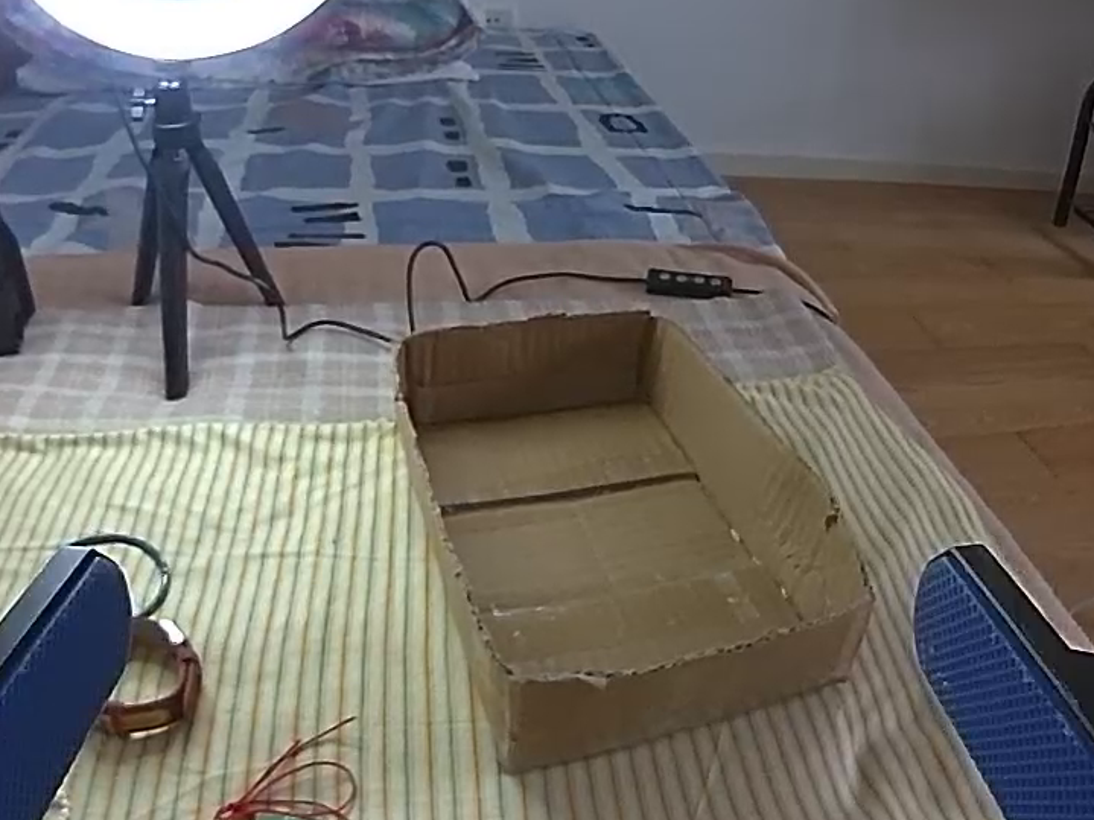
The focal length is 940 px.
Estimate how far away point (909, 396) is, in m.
1.237
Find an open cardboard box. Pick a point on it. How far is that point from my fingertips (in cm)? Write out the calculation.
Where the fingertips would meet: at (531, 540), depth: about 12.9 cm
Open cardboard box: at (825, 511), depth: about 41.3 cm
Ahead = object depth - fingertip depth = 41.3 - 12.9 = 28.4 cm
Right of the fingertips: about 14.0 cm
Down from the fingertips: about 7.1 cm
Distance = sqrt(ahead^2 + right^2 + down^2) = sqrt(28.4^2 + 14.0^2 + 7.1^2) = 32.4 cm
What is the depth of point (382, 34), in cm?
130.4
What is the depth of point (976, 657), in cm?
8.9
